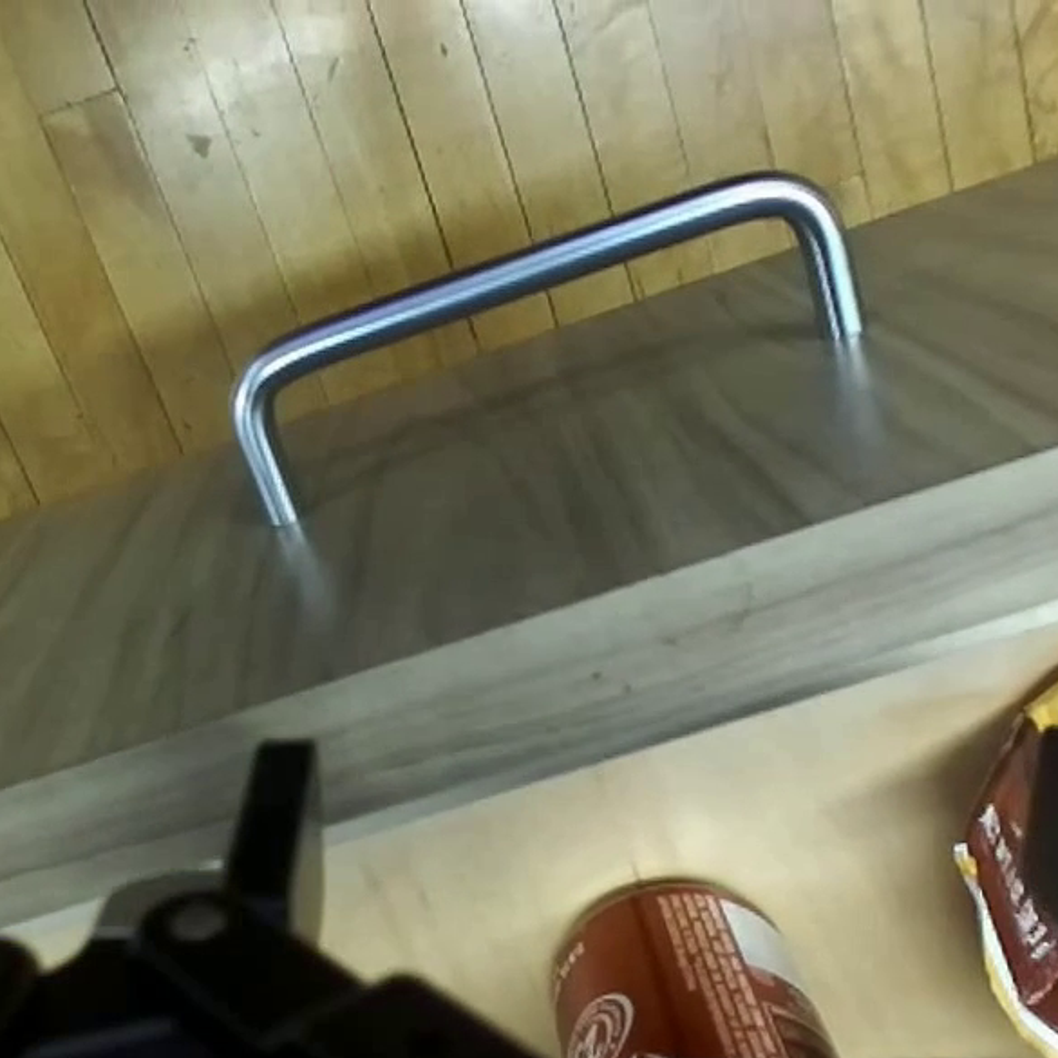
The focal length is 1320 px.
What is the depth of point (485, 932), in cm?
31.2
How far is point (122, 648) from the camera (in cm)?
20.5
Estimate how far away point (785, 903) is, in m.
0.31
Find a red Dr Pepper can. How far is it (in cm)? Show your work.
Location: (677, 988)
Endpoints: (552, 994), (793, 969)
Apparent size = √((793 − 552)² + (994 − 969)²) = 242 px
Real size ≈ 5.3 cm
Depth = focal length × real size ÷ apparent size = 1320 × 5.3 ÷ 242 = 28.9 cm
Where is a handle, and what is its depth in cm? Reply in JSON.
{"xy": [749, 196], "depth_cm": 21.5}
